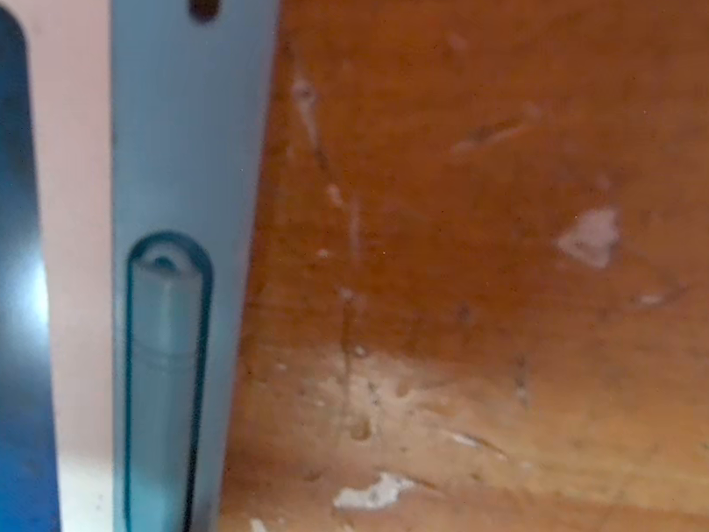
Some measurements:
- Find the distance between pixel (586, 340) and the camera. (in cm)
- 8.3 cm
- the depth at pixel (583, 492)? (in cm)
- 9.5 cm
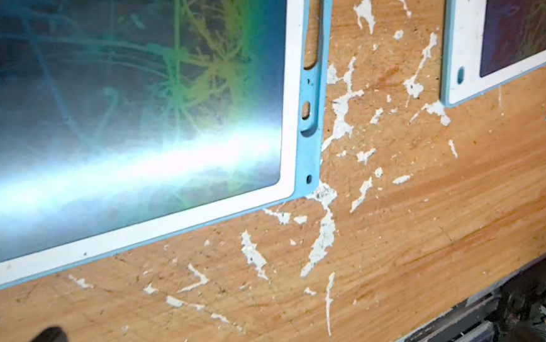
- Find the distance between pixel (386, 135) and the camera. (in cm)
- 24.8 cm
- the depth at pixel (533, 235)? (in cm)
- 40.3 cm
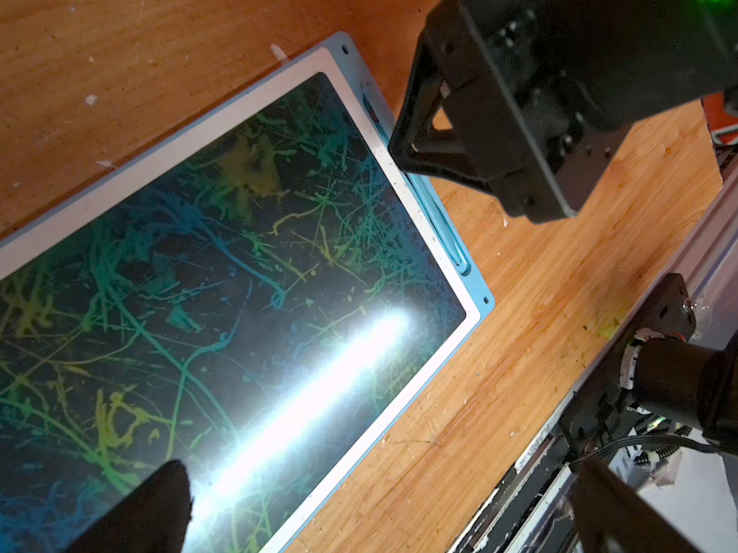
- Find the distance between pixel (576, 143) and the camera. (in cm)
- 11.9 cm
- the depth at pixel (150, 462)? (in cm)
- 18.4 cm
